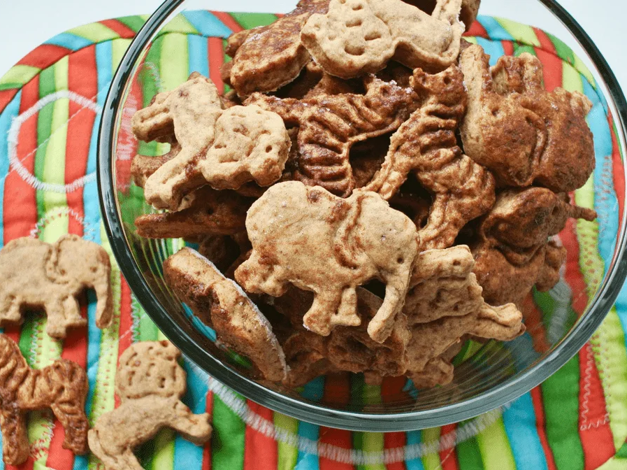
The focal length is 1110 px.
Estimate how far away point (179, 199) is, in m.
0.373
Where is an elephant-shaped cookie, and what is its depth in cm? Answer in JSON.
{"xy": [328, 253], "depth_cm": 35.0}
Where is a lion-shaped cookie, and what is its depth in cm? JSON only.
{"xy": [144, 409], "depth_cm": 43.6}
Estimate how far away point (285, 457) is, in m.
0.445
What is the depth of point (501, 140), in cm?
36.6
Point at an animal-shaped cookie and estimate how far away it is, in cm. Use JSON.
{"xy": [437, 159], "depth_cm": 36.6}
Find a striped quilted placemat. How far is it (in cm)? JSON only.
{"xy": [254, 440], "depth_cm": 44.6}
